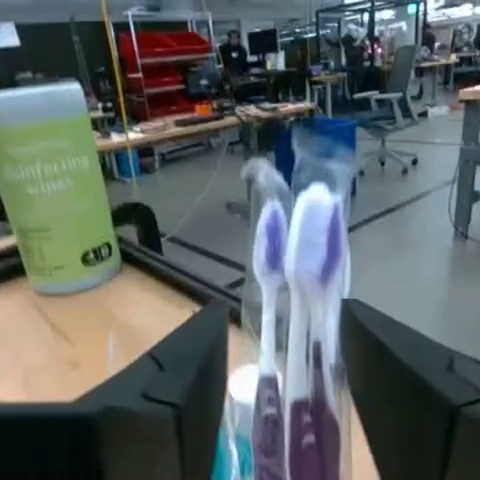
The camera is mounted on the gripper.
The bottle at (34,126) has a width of 10.1cm.
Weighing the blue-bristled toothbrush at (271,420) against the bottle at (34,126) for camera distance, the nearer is the blue-bristled toothbrush.
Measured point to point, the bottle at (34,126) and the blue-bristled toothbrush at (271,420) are 37.5cm apart.
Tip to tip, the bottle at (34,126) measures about 21.0cm.
